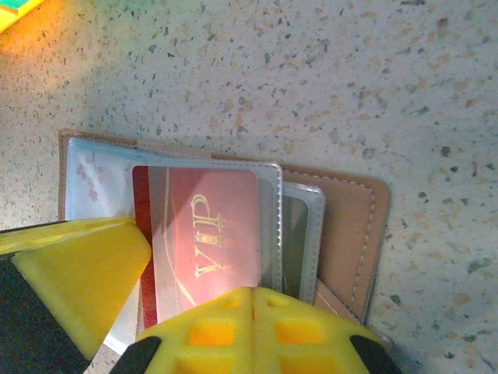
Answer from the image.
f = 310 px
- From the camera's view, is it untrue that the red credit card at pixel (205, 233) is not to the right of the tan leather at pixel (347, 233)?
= no
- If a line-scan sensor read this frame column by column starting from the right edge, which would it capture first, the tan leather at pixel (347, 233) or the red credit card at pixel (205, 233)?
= the tan leather
